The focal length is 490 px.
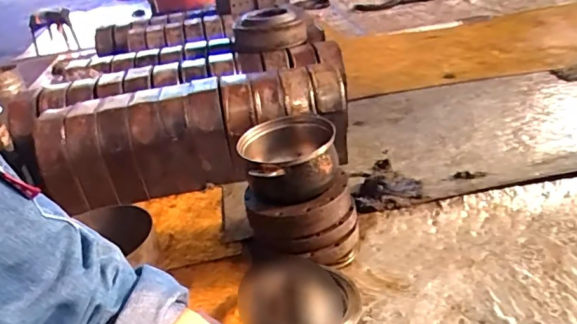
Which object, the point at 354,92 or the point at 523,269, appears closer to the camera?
the point at 523,269

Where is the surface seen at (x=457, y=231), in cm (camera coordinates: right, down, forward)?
(39.4, 16.2, 113.0)

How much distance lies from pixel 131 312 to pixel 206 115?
1.128 m

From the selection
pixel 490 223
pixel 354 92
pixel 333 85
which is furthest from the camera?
pixel 354 92

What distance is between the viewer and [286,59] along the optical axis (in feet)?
5.750

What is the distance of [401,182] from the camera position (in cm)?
126.8

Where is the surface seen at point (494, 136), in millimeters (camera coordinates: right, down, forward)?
(674, -82, 1589)

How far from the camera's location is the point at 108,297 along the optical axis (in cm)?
32.9

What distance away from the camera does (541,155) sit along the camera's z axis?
4.847 ft

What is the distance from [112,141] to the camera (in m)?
1.353

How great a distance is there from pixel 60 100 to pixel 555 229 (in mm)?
1561

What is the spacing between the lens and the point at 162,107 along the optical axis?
1.439m

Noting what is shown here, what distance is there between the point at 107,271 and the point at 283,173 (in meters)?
0.670

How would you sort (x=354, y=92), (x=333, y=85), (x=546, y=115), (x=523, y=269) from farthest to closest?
(x=354, y=92)
(x=546, y=115)
(x=333, y=85)
(x=523, y=269)

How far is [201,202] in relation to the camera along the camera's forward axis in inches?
55.23

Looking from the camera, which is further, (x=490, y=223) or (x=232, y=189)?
(x=232, y=189)

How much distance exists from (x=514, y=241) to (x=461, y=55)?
155.1 centimetres

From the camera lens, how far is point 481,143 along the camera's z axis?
5.147ft

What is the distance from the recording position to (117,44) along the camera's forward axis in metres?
2.656

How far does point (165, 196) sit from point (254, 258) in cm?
42.7

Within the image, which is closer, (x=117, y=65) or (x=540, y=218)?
(x=540, y=218)

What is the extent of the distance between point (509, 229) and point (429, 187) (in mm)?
248

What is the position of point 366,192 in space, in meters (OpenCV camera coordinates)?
(0.205, 0.080, 1.269)
